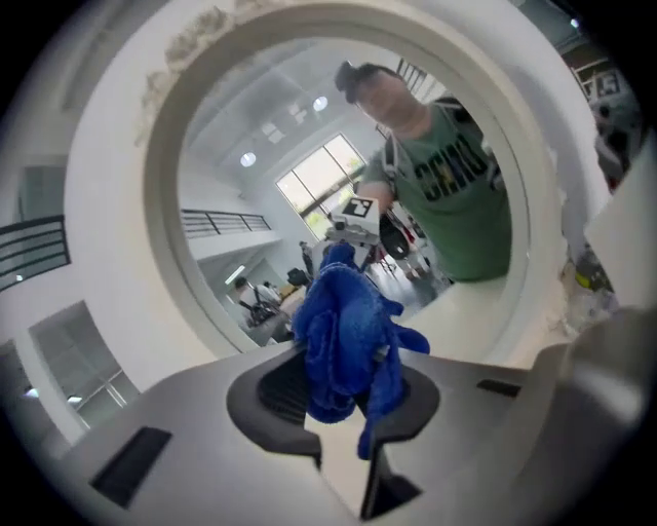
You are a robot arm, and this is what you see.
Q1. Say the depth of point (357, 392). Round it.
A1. 3 inches

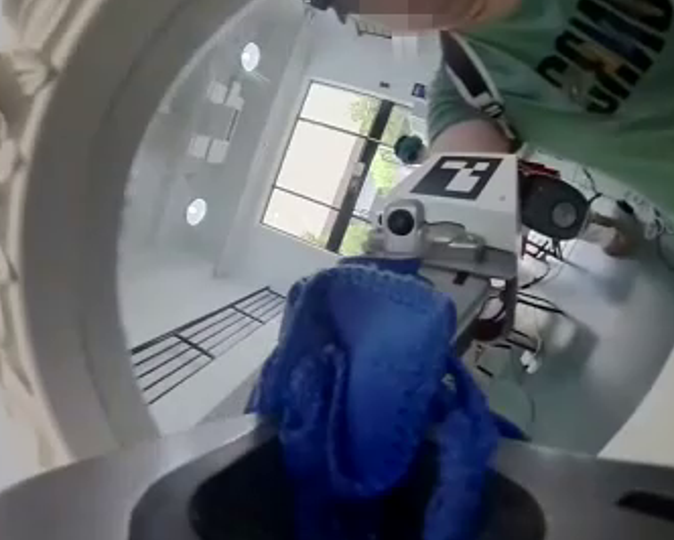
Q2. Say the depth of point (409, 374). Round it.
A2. 3 inches

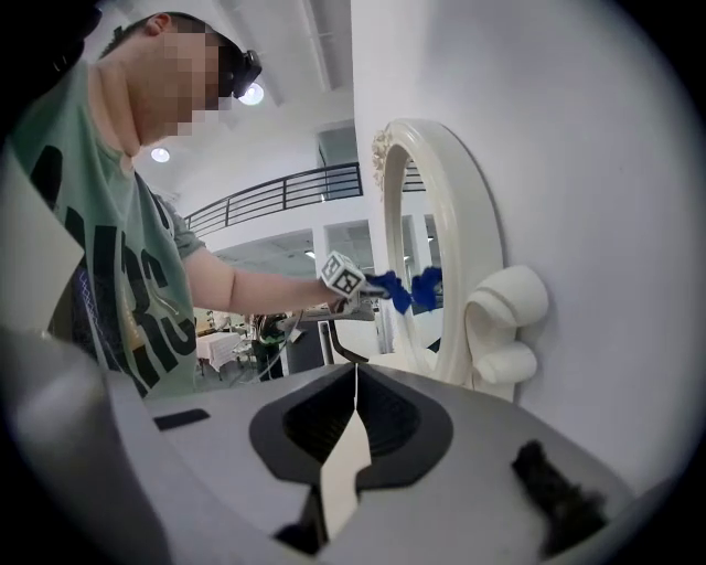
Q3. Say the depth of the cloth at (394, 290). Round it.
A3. 17 inches

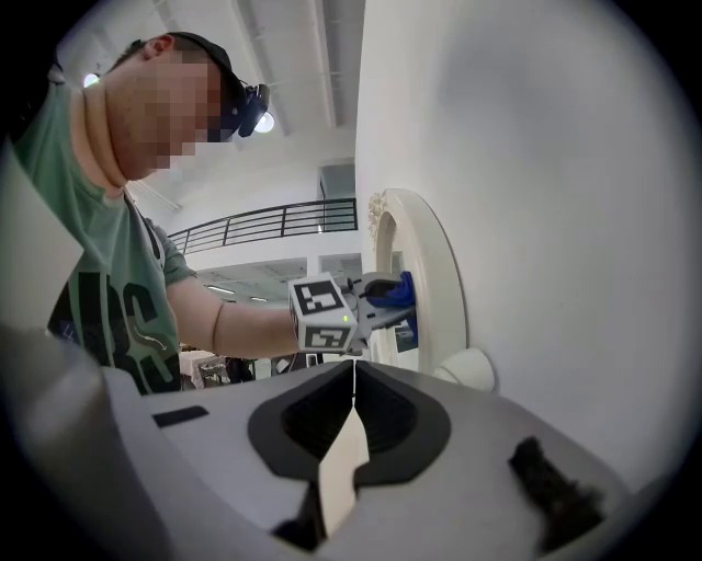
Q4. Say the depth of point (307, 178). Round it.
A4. 133 inches

